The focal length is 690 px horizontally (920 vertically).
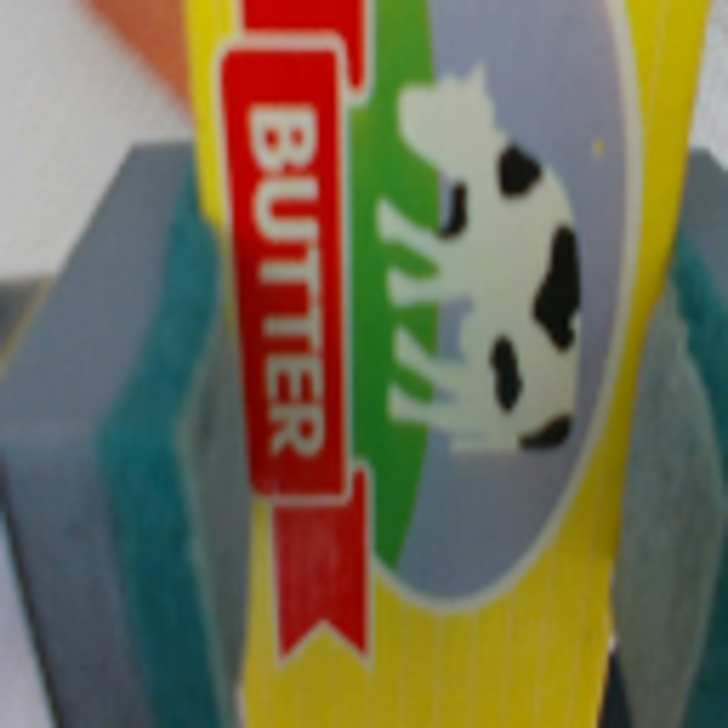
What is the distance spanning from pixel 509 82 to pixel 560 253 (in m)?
0.013

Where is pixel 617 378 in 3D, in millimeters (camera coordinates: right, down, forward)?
(26, 1, 72)

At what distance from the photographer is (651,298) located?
0.070 meters

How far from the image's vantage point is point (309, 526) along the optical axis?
0.078 meters

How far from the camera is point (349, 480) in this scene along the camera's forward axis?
0.076 m

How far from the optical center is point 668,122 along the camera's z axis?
6.4 cm

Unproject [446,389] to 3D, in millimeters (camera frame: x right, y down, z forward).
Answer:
(9, 2, 72)

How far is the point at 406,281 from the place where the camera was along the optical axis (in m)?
0.069

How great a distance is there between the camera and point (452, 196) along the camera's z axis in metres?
0.066

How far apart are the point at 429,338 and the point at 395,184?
0.041 feet

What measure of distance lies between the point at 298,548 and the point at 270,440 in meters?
0.011

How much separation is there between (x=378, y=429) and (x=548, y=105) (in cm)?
2.9

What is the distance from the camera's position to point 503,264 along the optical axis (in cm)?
6.8

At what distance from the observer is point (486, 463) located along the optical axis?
75 millimetres

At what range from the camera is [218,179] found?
0.215ft

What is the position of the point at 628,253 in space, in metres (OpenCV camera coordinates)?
(0.026, -0.009, 0.068)

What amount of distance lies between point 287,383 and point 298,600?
0.069 feet
